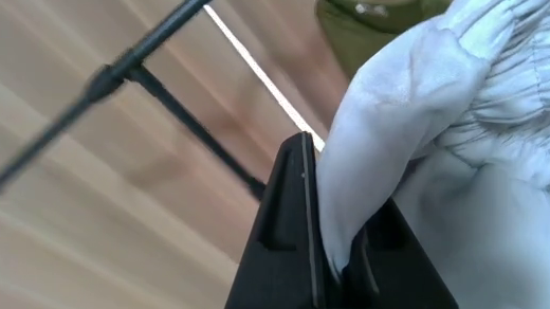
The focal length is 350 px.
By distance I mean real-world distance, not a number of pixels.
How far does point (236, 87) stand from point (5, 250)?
23.74 inches

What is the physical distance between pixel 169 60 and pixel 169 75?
2.9 cm

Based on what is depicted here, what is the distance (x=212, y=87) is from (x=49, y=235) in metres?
0.480

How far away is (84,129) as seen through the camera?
0.671 meters

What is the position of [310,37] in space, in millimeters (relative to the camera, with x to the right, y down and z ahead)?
(72, -234, 686)

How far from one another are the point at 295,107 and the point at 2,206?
2.048 ft

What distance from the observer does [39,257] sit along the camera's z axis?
776 millimetres

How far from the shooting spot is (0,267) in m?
0.771

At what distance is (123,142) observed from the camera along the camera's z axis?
27.40 inches

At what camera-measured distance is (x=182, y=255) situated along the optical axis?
0.855m

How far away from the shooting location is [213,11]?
629 mm

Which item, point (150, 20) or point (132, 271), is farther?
point (132, 271)

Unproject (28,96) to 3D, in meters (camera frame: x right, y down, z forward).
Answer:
(-0.431, -0.101, 0.624)

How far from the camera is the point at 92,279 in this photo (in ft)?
2.731

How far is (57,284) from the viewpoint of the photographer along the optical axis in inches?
32.24

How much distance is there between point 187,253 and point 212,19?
0.547 meters

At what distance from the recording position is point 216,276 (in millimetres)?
913

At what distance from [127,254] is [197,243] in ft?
0.526

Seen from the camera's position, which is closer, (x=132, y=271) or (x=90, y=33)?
(x=90, y=33)

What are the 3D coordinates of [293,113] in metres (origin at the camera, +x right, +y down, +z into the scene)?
(0.042, -0.089, 0.748)

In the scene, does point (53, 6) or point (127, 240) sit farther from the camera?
point (127, 240)
